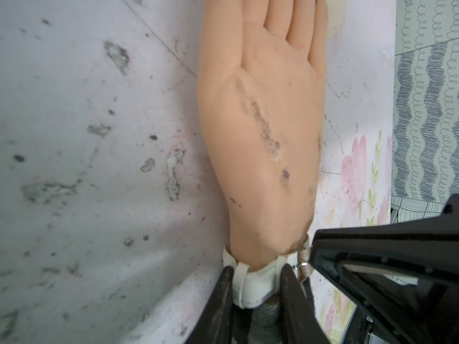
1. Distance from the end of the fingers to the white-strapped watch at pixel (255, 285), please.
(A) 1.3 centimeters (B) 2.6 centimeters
(A)
